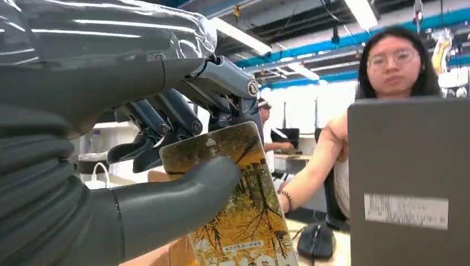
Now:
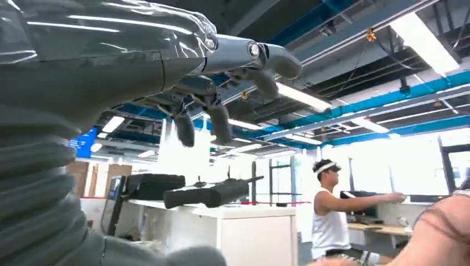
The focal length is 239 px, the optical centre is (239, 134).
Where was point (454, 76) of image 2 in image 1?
[374, 31]
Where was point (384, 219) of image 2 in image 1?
[303, 150]
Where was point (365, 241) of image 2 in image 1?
[286, 167]
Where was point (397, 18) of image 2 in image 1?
out of view
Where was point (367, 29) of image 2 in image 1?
out of view
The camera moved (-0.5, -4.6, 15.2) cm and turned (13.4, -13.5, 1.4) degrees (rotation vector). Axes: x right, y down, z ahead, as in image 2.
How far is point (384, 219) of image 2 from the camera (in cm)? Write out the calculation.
In image 1: (303, 150)
Lens distortion: small
Without the rotation = (303, 150) rotated by (-13.4, 13.5, -1.4) degrees = (375, 211)
Shift in x = 375 − 384 = -9 px, too small to triangulate
Estimated depth ≈ 196.6 cm
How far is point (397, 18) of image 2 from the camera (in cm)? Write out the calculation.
In image 1: out of view, so can't triangulate
Estimated depth ≈ 181.3 cm
